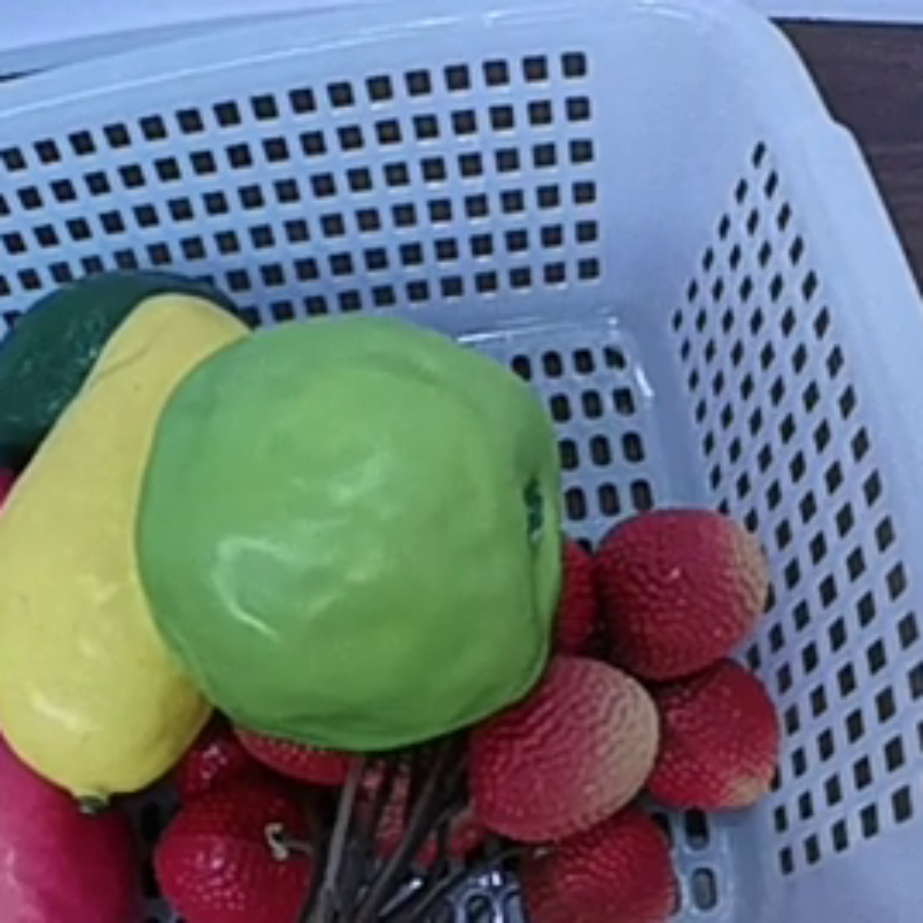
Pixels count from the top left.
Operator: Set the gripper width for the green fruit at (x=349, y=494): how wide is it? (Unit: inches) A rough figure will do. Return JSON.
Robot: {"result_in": 3}
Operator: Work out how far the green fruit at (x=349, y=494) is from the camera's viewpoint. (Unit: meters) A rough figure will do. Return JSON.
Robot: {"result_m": 0.18}
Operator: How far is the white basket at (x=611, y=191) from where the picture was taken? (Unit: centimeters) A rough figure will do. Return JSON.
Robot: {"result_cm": 32}
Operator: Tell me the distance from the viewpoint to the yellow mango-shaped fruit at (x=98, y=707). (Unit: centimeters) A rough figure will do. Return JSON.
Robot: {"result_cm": 23}
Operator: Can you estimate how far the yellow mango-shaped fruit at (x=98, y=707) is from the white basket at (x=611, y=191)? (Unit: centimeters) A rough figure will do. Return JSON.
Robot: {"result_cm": 20}
